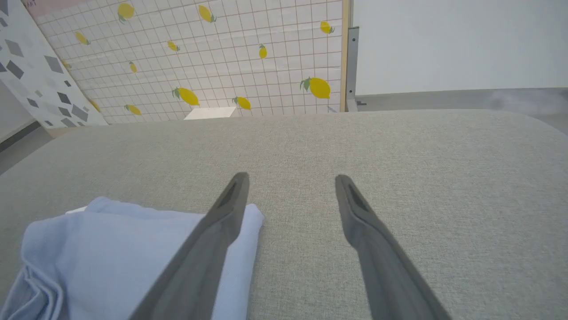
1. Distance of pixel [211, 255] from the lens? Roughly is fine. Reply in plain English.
The distance from the camera to pixel [211, 255] is 3 inches.
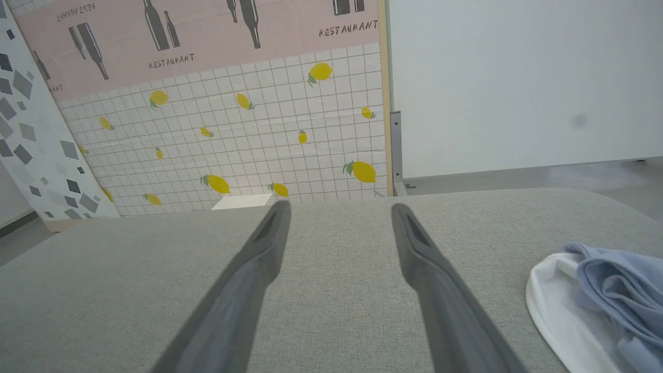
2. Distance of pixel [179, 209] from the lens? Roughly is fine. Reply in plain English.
The distance from the camera to pixel [179, 209] is 45 inches.
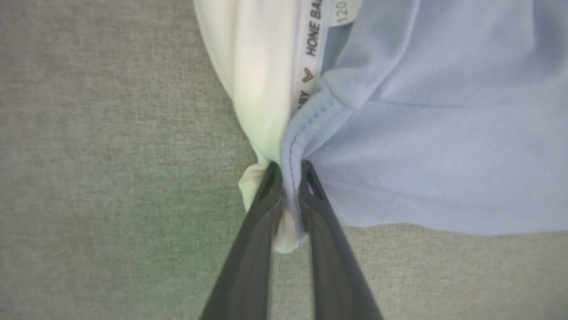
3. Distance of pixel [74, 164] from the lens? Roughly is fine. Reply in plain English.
The distance from the camera to pixel [74, 164] is 3 inches.
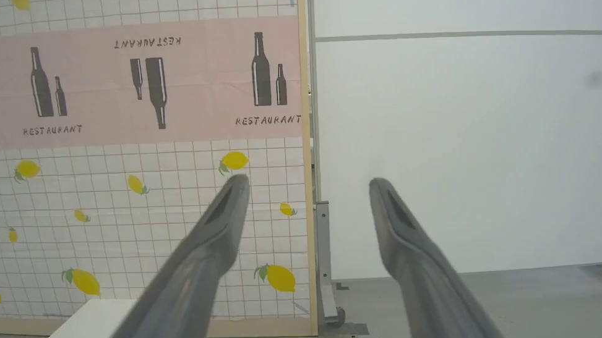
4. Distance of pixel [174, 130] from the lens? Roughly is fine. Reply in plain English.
The distance from the camera to pixel [174, 130] is 32 inches.
